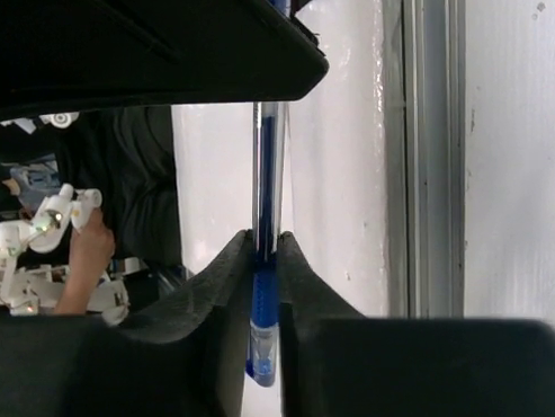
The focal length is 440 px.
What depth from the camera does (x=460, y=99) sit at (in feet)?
0.857

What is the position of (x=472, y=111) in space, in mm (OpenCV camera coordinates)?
(115, -57, 255)

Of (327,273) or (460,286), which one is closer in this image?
(460,286)

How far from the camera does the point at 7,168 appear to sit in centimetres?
96.8

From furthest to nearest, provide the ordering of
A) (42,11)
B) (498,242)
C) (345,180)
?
(345,180) → (498,242) → (42,11)

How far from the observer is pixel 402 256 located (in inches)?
13.06

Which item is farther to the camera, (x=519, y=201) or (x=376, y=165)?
(x=376, y=165)

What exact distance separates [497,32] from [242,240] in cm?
19.6

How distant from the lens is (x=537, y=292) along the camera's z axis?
0.235 meters

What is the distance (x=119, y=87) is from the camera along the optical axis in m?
0.098

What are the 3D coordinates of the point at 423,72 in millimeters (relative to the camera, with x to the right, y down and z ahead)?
(97, -90, 287)

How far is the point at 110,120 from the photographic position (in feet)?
3.317

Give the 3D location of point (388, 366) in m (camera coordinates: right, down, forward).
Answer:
(0.008, 0.011, 0.032)

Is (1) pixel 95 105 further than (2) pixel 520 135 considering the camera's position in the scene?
No

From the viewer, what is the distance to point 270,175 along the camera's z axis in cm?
12.8

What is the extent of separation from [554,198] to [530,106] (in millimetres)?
49

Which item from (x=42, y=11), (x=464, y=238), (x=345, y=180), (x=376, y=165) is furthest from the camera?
(x=345, y=180)

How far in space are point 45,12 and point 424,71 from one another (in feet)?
0.830

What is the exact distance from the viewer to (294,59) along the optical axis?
101 millimetres

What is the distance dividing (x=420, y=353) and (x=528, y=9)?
9.63 inches

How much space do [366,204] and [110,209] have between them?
83.2 centimetres

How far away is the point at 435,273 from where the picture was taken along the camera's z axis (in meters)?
0.301
